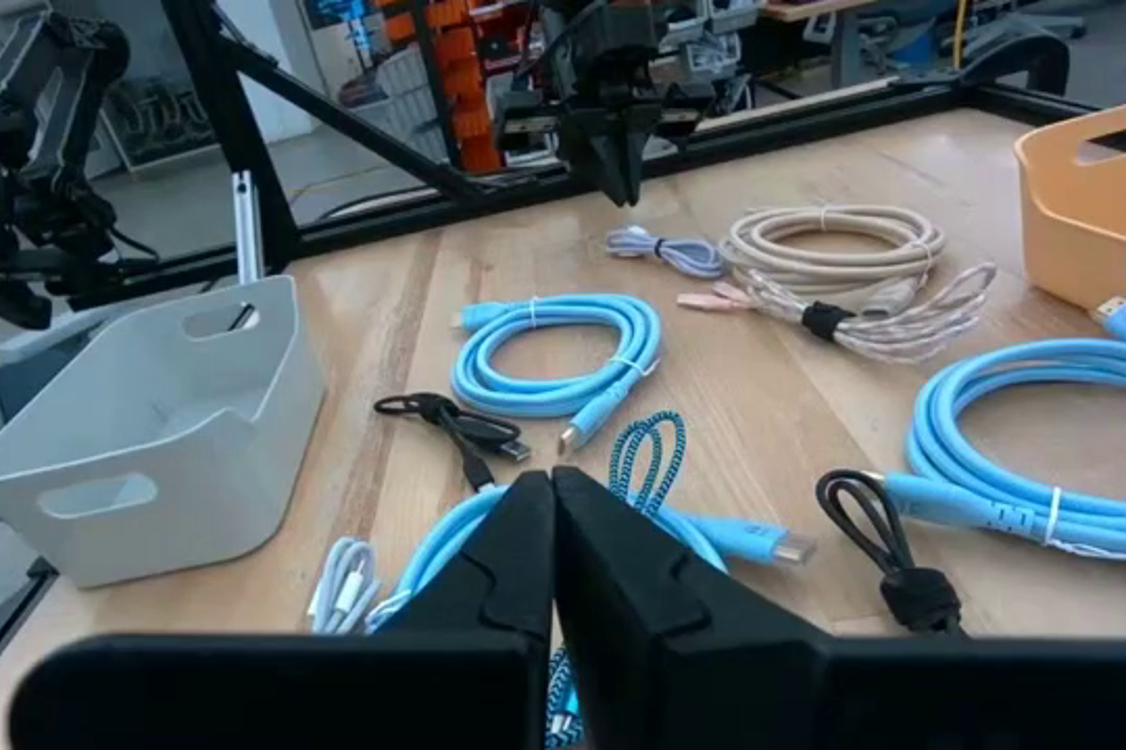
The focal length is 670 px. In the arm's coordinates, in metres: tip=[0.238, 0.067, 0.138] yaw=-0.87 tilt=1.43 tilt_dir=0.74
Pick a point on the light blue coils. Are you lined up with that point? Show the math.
Light blue coils: pixel (555, 346)
Where the gripper would land if it went straight down: below the picture
Error right in the picture ≈ 0.004 m
Error up in the picture ≈ 0.323 m
Picture right, in the arm's axes = (cos(yaw), sin(yaw)) = (cos(-0.87), sin(-0.87)) = (0.645, -0.764)
Picture up, in the arm's axes = (-sin(yaw), cos(yaw)) = (0.764, 0.645)
Move = error right · picture right + error up · picture up = 0.004 · (0.645, -0.764) + 0.323 · (0.764, 0.645) = (0.249, 0.205) m
Target = tip + move = (0.238, 0.067) + (0.249, 0.205) = (0.487, 0.272) m
Distance to move = √(0.249² + 0.205²) = 0.323 m
Lined up (within 0.02 m)? 0.323 ≥ 0.02, so no
